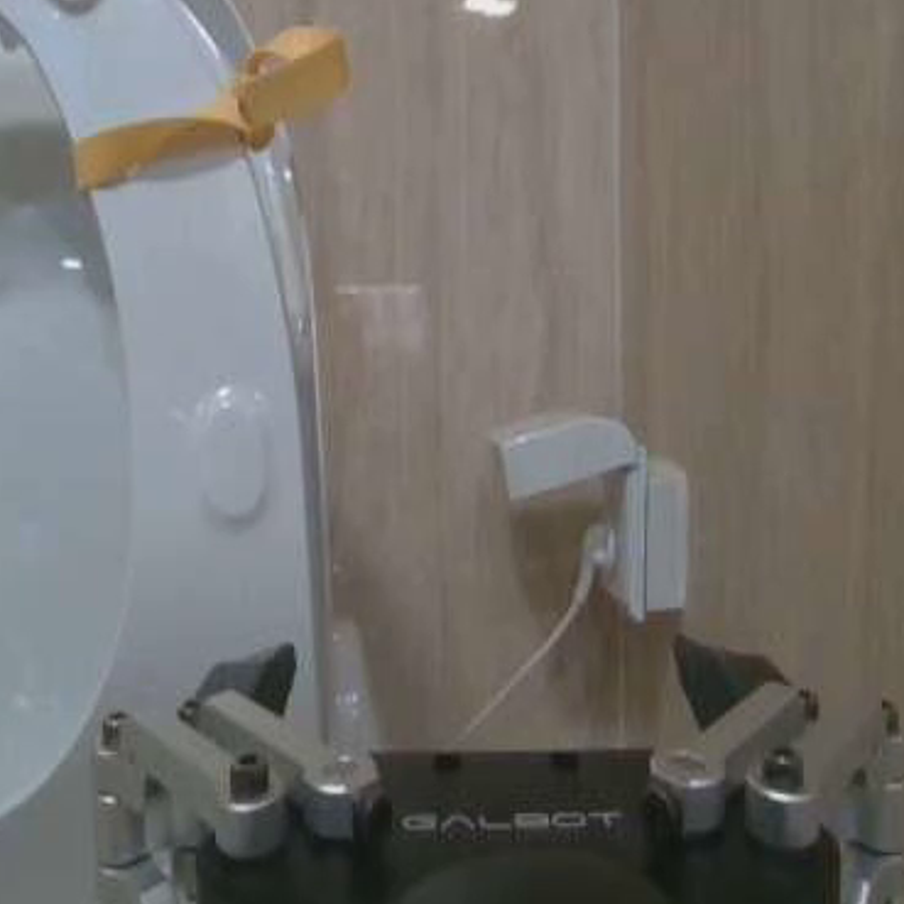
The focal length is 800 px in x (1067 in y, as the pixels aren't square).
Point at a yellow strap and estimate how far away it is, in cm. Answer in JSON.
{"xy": [295, 74], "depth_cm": 38.6}
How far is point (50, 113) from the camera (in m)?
0.449
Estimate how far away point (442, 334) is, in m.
0.766
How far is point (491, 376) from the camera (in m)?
0.770
